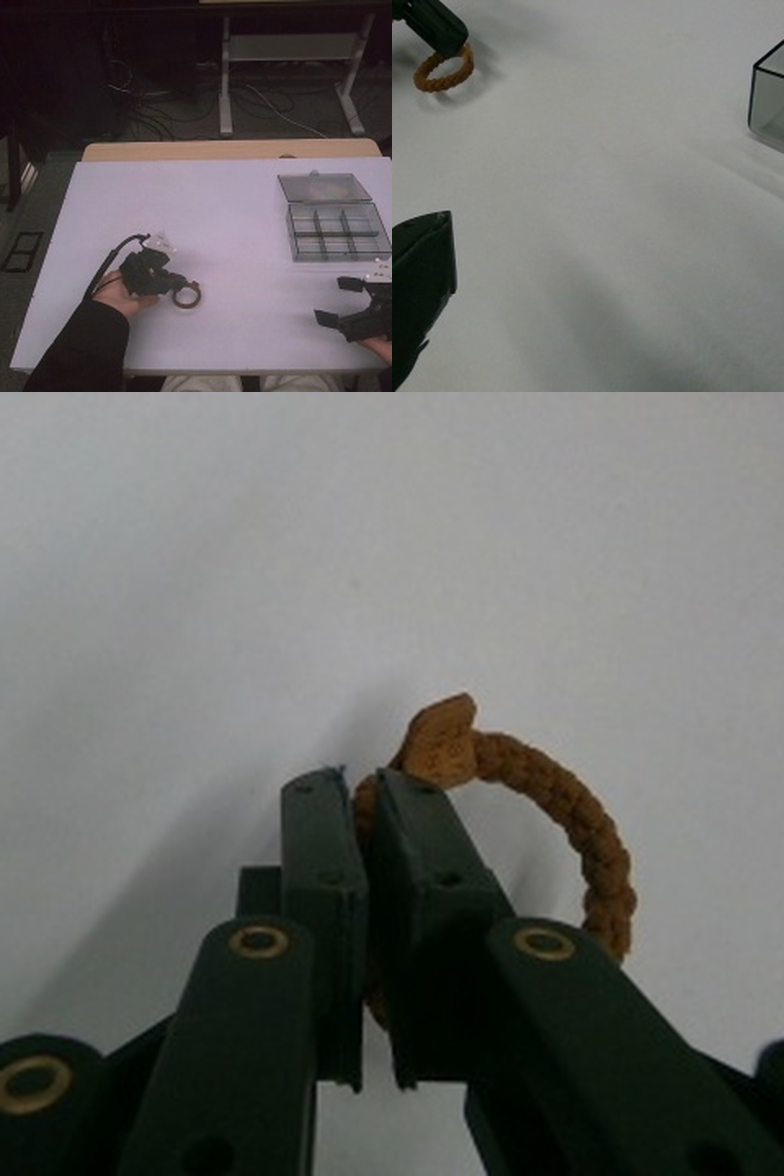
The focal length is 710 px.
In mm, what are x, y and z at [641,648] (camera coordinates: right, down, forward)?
(57, -31, 173)

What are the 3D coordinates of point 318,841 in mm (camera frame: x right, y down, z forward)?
(-9, 7, 88)

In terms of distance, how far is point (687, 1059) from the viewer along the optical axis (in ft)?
0.198

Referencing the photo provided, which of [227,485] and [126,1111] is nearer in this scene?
[126,1111]

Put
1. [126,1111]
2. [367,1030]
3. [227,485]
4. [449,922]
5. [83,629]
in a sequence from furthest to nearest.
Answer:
[227,485] > [83,629] > [367,1030] > [449,922] > [126,1111]

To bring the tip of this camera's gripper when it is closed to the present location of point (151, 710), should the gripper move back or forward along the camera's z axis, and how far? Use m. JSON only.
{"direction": "forward", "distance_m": 0.021}

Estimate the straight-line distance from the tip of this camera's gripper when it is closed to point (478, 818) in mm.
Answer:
41

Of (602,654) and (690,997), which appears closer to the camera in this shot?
(690,997)

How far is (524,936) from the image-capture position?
7.7 centimetres

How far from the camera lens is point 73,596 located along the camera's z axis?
0.138m

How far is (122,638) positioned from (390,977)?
0.091 meters

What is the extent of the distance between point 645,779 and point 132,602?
0.115 meters

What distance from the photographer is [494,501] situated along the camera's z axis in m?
0.175

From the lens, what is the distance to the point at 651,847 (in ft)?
0.512

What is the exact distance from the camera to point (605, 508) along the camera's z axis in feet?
0.605

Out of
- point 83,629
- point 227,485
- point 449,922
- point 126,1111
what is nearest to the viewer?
point 126,1111

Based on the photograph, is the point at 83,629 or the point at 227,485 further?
the point at 227,485

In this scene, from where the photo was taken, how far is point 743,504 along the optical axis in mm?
197

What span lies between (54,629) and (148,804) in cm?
4.2

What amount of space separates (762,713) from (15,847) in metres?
0.165

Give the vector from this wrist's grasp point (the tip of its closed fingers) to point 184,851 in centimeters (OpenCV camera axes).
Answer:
(-3.2, 0.5, 1.5)

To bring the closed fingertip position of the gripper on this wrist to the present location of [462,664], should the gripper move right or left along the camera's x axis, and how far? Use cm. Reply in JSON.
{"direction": "right", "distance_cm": 2.1}

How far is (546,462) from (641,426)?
0.108 feet

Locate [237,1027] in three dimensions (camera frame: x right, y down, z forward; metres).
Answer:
(-0.013, 0.021, 0.059)

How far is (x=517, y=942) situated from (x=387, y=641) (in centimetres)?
9.3

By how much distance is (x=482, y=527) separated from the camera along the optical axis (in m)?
0.172

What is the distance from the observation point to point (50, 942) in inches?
4.59
